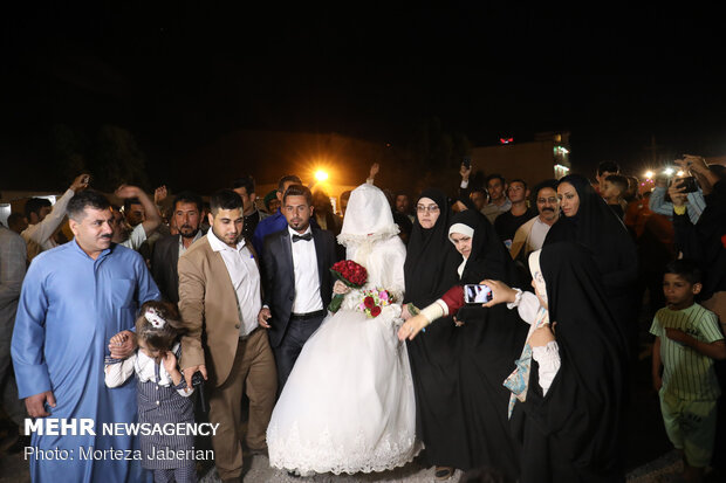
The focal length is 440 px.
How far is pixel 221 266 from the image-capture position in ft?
12.8

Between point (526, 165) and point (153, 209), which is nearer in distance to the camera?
point (153, 209)

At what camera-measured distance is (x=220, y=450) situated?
12.8 ft

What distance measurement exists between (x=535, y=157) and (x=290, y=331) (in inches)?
1846

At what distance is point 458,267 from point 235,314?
207 centimetres

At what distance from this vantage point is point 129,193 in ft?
16.0

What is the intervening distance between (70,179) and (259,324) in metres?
29.6

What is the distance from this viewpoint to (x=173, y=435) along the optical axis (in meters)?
3.49

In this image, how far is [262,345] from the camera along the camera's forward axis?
4.31 metres

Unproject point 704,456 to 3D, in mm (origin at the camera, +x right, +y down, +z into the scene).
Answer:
(2844, 1795, 3645)

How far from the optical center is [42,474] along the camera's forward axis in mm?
3221

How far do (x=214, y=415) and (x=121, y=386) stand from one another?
34.1 inches

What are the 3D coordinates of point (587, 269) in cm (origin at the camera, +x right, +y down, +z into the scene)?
(119, 15, 232)

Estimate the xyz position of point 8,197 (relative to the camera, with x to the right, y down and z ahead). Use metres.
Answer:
(-17.46, -2.19, 21.56)

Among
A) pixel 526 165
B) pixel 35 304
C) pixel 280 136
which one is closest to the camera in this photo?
pixel 35 304

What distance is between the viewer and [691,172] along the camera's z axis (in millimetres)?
4594

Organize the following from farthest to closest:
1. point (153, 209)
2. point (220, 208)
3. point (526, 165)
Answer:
point (526, 165), point (153, 209), point (220, 208)

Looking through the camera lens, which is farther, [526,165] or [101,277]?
[526,165]

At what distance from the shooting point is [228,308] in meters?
3.88

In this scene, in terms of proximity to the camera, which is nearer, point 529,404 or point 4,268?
point 529,404

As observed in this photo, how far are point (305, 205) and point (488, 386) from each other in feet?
8.08

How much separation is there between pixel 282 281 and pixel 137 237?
2.04m

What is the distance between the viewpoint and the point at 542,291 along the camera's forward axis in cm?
259
